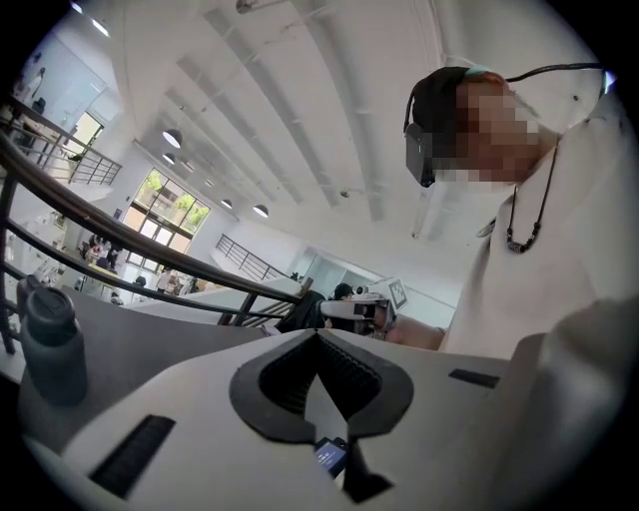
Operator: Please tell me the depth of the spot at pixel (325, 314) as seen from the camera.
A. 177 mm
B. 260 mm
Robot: B.
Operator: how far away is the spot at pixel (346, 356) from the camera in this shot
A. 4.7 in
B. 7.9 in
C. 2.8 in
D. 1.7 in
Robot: C.
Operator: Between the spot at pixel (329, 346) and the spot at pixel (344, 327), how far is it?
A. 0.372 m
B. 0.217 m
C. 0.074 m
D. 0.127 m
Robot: B.
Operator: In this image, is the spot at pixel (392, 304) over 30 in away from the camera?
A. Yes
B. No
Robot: B.
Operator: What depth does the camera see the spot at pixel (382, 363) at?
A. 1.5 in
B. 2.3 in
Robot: B.
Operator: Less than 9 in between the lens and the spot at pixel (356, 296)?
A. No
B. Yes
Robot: A.
